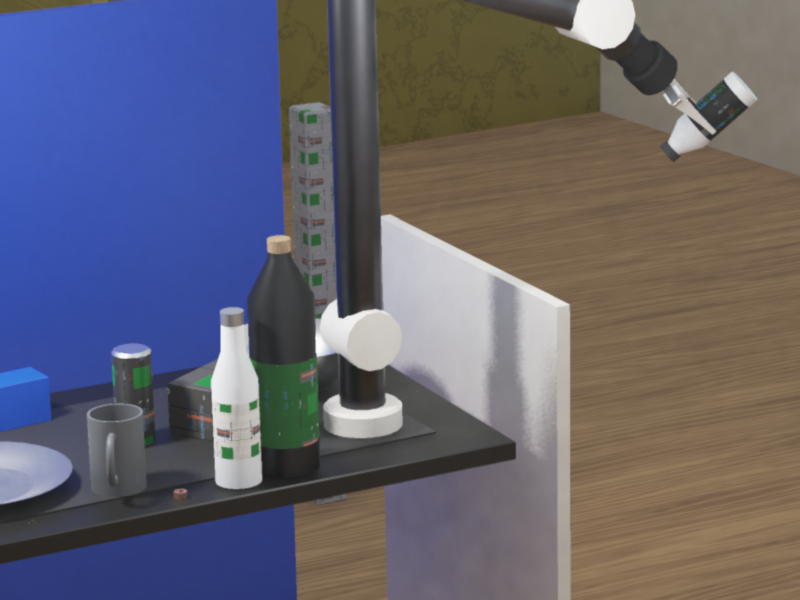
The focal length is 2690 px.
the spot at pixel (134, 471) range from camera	3.45 m
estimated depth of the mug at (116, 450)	3.43 m
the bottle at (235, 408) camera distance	3.44 m
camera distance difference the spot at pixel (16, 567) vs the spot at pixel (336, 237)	0.59 m
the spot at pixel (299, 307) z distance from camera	3.44 m
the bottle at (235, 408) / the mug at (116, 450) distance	0.16 m
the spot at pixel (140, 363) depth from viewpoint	3.59 m
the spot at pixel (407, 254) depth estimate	3.97 m
